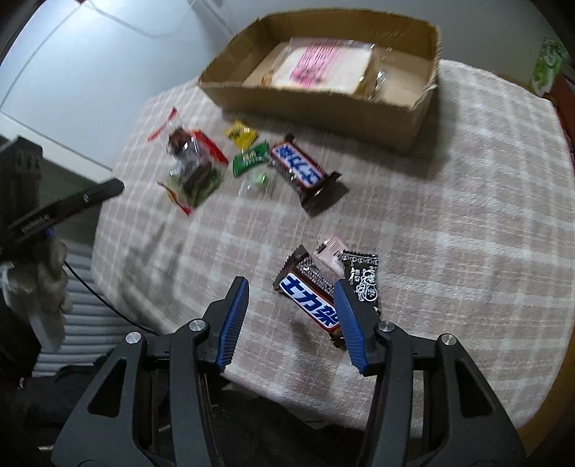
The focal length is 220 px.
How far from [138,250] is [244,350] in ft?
0.708

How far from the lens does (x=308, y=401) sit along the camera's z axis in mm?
144

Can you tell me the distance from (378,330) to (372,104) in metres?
0.136

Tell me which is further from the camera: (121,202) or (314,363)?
(121,202)

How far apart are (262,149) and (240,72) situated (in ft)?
0.500

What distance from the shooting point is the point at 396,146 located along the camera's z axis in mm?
165

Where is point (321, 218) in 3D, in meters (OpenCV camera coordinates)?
(0.027, -0.008, 0.185)

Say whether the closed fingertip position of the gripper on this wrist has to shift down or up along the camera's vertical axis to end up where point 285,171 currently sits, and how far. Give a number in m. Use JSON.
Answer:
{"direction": "up", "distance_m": 0.085}

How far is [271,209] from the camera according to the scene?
0.204m

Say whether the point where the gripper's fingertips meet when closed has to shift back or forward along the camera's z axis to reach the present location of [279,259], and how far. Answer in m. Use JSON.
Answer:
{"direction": "forward", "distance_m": 0.059}

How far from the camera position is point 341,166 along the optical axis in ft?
0.623

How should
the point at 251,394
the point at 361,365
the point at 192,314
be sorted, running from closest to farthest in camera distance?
the point at 361,365 → the point at 251,394 → the point at 192,314

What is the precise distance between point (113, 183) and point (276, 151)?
0.159m

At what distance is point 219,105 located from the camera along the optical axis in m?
0.257

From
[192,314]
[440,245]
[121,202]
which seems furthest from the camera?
[121,202]

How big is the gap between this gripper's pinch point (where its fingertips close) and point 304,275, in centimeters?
2.9

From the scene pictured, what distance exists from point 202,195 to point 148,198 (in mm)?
123

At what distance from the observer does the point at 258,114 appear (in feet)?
0.788

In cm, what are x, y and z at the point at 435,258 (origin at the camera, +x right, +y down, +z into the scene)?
(11.2, 2.4, 14.1)

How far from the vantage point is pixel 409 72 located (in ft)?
0.579

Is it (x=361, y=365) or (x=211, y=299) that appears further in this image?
(x=211, y=299)

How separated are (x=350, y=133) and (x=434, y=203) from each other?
0.097 m

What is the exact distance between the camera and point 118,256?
292 mm

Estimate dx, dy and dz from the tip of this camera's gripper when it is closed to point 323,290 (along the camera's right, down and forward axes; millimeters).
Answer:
(23, 8, 20)

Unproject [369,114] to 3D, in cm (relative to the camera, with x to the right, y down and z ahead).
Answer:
(6.0, -8.3, 14.0)

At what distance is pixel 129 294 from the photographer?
0.259 meters
